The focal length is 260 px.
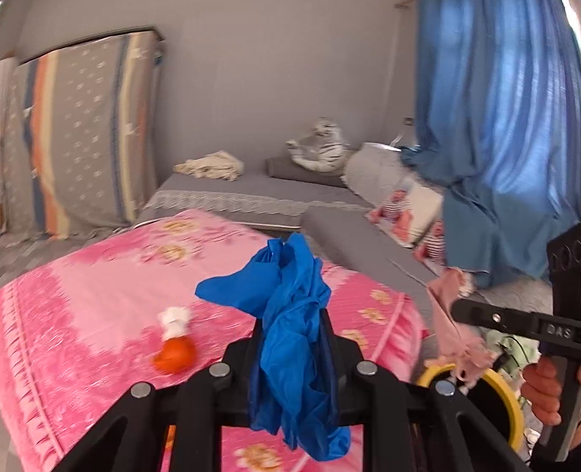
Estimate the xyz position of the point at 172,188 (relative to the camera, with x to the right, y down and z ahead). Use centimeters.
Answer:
(-72.6, -30.2, 148.0)

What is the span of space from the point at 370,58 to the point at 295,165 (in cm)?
147.5

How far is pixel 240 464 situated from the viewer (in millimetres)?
190

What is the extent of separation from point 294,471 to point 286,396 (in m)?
0.222

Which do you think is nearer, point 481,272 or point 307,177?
point 481,272

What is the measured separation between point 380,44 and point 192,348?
10.006ft

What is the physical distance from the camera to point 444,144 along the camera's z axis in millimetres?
1412

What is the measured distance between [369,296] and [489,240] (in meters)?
0.768

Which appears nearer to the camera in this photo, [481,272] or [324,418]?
[324,418]

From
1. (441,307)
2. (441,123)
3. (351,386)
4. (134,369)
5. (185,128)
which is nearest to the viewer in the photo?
(351,386)

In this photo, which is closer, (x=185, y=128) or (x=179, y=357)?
(x=179, y=357)

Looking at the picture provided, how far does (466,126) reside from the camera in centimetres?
118.2

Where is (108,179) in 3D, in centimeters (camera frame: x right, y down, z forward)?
(-139.5, -46.3, 161.1)

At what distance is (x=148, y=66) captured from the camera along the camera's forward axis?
144.8cm

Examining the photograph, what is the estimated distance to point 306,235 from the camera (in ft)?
4.906

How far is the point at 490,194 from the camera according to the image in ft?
3.433

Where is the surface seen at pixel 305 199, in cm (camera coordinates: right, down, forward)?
(9.6, -24.3, 171.6)

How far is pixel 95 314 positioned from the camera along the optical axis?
0.349 metres

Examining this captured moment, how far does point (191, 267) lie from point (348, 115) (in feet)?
7.864

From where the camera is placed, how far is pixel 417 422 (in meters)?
0.058

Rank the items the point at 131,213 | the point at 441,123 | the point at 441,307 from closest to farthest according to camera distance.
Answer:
the point at 441,307 < the point at 441,123 < the point at 131,213

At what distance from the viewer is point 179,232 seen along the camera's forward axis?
2.225 ft

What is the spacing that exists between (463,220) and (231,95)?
207.3 cm
